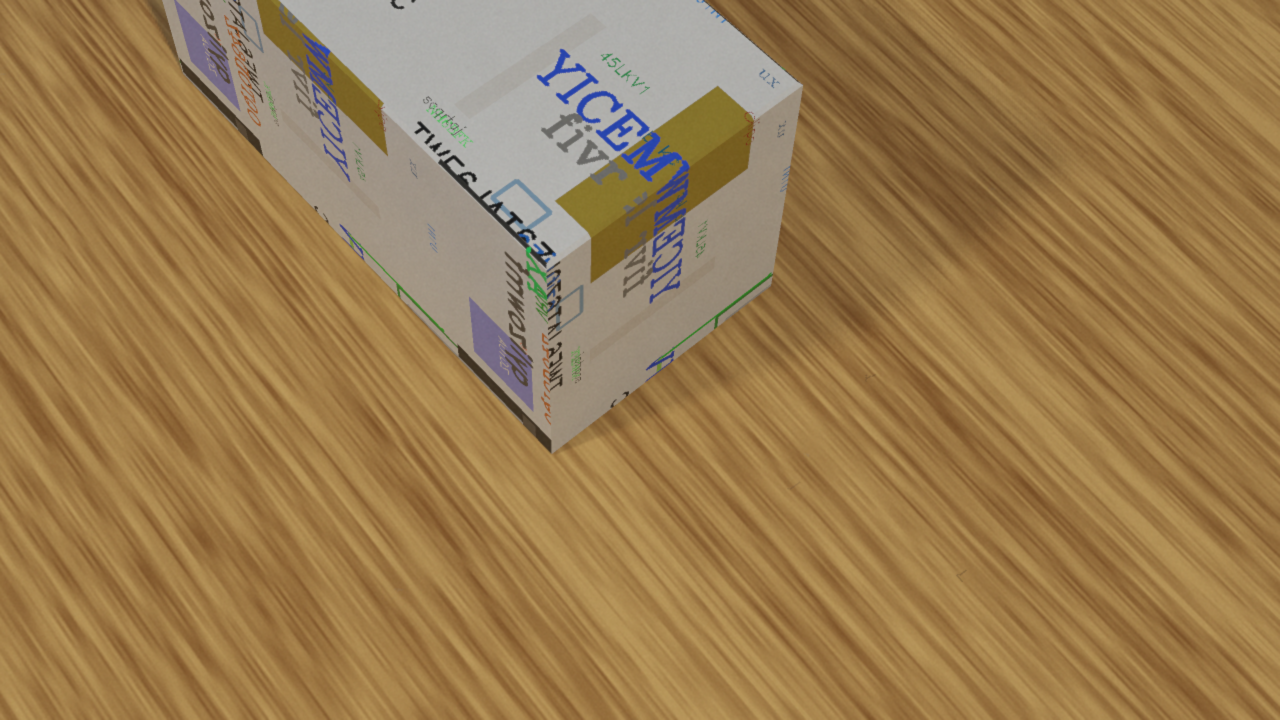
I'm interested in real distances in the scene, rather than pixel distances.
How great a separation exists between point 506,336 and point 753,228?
0.180 ft

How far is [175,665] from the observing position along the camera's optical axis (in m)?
0.363

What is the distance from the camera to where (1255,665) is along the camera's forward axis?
369mm

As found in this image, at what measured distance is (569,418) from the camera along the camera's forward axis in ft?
1.248

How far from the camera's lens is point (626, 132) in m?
0.342

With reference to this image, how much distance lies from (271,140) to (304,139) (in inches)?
0.85

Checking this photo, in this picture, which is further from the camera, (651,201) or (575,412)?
(575,412)

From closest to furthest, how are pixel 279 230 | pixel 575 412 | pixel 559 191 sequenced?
pixel 559 191, pixel 575 412, pixel 279 230

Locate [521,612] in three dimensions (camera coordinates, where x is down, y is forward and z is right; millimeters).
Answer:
(49, 370, -23)

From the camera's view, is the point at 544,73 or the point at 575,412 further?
the point at 575,412

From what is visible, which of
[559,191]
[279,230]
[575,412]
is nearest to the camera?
[559,191]

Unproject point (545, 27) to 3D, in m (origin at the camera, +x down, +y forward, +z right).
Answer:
(-0.062, 0.353, -0.018)

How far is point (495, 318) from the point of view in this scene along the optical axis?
1.193 feet

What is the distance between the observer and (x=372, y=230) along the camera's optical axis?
1.285ft

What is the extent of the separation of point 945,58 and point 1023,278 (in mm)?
62

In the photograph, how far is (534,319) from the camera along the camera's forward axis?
34.7 centimetres

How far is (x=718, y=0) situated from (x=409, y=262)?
112mm

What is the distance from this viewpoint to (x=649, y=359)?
0.389 metres

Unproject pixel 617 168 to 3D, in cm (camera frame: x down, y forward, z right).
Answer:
(-3.4, 33.8, -0.4)

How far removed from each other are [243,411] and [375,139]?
2.75 inches

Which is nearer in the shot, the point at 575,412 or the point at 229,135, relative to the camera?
the point at 575,412

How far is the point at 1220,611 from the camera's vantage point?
0.374 metres

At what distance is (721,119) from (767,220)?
43mm
